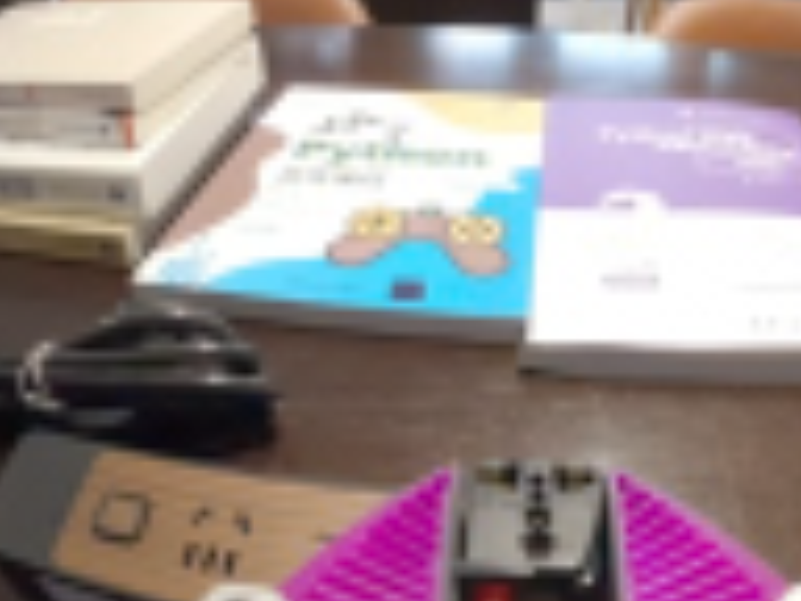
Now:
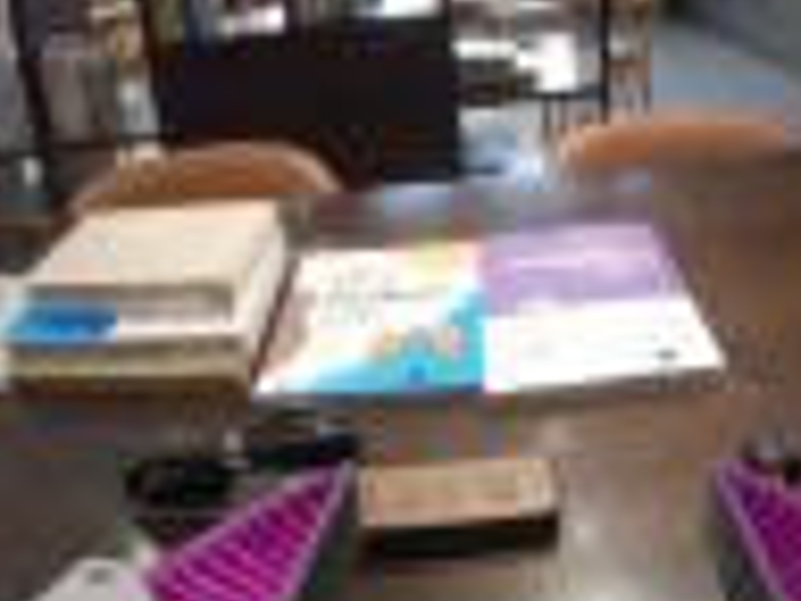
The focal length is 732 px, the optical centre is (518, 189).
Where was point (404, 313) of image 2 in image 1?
[414, 181]
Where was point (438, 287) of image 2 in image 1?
[475, 153]
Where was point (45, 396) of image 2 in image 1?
out of view
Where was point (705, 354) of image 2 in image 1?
out of view
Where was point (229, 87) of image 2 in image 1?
out of view
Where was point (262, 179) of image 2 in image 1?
out of view
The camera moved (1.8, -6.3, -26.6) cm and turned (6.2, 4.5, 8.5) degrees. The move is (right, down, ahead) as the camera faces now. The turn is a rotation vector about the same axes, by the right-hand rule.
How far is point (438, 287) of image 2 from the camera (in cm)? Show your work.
Same point in image 1: (475, 153)
Lens distortion: small
With the camera's turn undone = (475, 153) rotated by (-6.2, -4.5, -8.5) degrees = (418, 243)
Parallax in y = 243 - 287 = -44 px
Pixels from centre = 243 - 189 = 54 px
Depth = (focal length × move down - pixels from centre × move ahead) / parallax = (732 × (-6.3) - 54 × (-26.6)) / (-44) = (-4611.6 - (-1436.4)) / (-44) = -3175.2 / (-44) = 72.2 cm
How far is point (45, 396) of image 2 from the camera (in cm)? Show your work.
Same point in image 1: out of view, so can't triangulate
Estimated depth ≈ 56.7 cm
